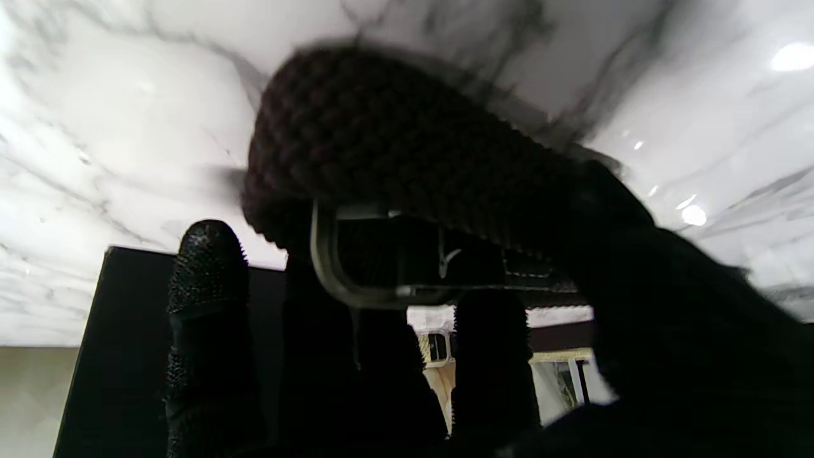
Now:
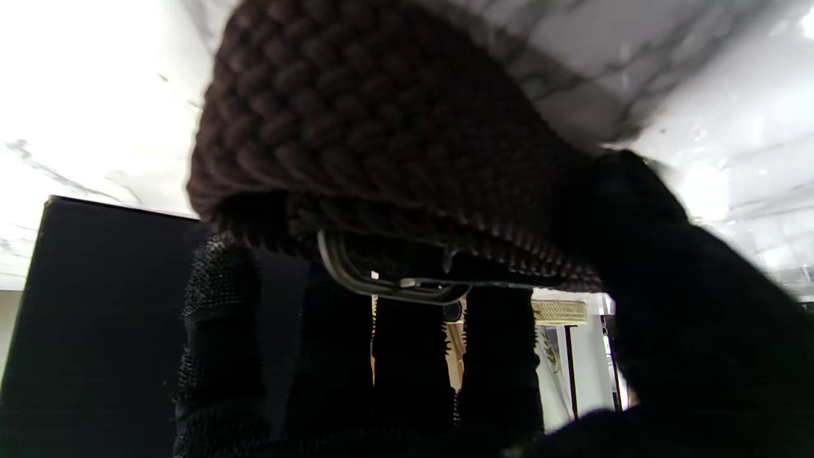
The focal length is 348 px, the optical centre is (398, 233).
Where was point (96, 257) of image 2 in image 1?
[146, 298]
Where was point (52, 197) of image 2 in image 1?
[111, 248]
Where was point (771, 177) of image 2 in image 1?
[713, 196]
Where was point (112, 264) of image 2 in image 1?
[159, 304]
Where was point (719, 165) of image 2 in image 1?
[665, 188]
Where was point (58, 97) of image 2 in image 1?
[147, 166]
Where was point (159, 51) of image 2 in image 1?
[232, 131]
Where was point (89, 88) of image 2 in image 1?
[174, 158]
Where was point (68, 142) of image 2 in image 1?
[142, 200]
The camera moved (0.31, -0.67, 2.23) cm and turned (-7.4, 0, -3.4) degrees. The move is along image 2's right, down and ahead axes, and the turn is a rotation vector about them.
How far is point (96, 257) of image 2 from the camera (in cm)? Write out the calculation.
In image 1: (146, 298)
Lens distortion: small
Corrected for the turn = (146, 298) rotated by (7.4, 0, 3.4) degrees = (147, 238)
Shift in x = 147 − 96 = 51 px
Pixels from centre = 147 − 398 = -251 px
Depth = (focal length × move right − pixels from centre × move ahead) ÷ shift = (348 × 0.31 − (-251) × 2.23) ÷ 51 = (107.88 − (-559.73)) ÷ 51 = 667.61 ÷ 51 = 13.1 cm
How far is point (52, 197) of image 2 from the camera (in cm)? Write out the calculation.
In image 1: (111, 248)
Lens distortion: small
Corrected for the turn = (111, 248) rotated by (7.4, 0, 3.4) degrees = (110, 186)
Shift in x = 110 − 52 = 58 px
Pixels from centre = 110 − 398 = -288 px
Depth = (focal length × move right − pixels from centre × move ahead) ÷ shift = (348 × 0.31 − (-288) × 2.23) ÷ 58 = (107.88 − (-642.24)) ÷ 58 = 750.12 ÷ 58 = 12.9 cm
